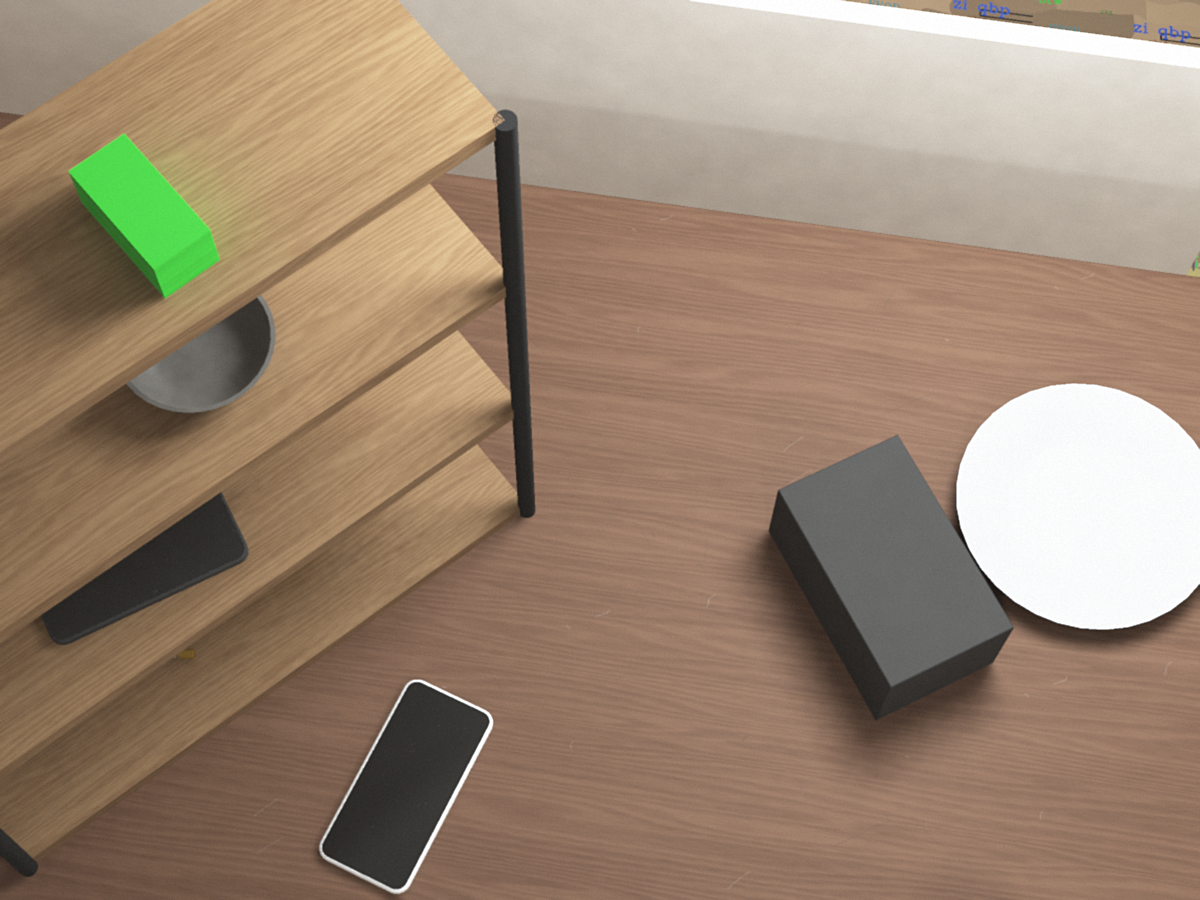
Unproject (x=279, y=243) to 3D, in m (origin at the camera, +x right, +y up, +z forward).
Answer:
(-0.179, 0.115, 1.177)

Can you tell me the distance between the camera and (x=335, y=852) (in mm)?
1639

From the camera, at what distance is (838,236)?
6.136 feet

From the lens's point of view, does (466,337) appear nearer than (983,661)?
No

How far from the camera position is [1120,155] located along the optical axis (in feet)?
6.450

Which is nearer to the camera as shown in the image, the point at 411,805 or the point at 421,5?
the point at 411,805

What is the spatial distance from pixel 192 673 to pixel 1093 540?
74.7 centimetres

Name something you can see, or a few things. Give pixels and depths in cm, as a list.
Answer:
- block [144, 215]: 114.4 cm
- plate [1084, 506]: 176.6 cm

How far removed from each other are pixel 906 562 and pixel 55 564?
67.2 centimetres

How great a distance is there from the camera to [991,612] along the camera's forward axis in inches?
64.38

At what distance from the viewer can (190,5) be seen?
1972 millimetres

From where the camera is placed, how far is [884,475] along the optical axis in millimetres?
1680

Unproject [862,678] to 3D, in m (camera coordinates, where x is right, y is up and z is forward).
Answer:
(0.209, -0.182, 1.676)

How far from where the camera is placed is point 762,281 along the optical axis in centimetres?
185.2

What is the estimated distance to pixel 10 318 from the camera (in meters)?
1.156

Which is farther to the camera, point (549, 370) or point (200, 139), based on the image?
point (549, 370)

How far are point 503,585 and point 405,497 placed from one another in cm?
11.0

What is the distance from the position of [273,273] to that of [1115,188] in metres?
1.094
